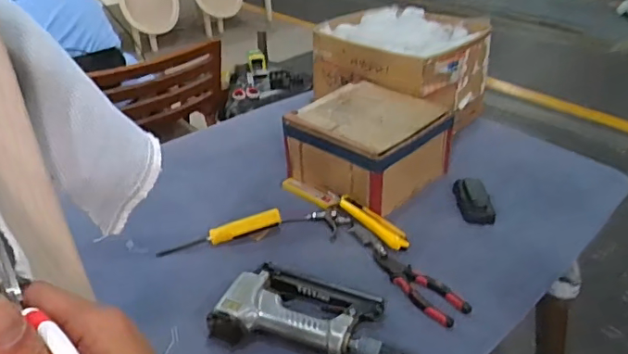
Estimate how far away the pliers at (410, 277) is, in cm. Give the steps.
Opposite edges: (373, 257), (454, 321)
True span across the view ~ 14.5 cm
Span in pixels = sqrt((454 - 373)**2 + (321 - 257)**2) = 103 px
Focal length ~ 530 px
Depth = focal length * true span / span in pixels = 530 * 14.5 / 103 = 74.6 cm
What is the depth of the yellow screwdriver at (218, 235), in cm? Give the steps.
Opposite edges: (155, 255), (280, 214)
True span across the view ~ 20.6 cm
Span in pixels = sqrt((280 - 155)**2 + (255 - 214)**2) = 132 px
Depth = focal length * true span / span in pixels = 530 * 20.6 / 132 = 82.7 cm
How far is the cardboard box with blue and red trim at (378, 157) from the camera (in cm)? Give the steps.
Opposite edges: (284, 142), (452, 142)
True span across the view ~ 30.2 cm
Span in pixels = 452 - 284 = 168 px
Depth = focal length * true span / span in pixels = 530 * 30.2 / 168 = 95.3 cm
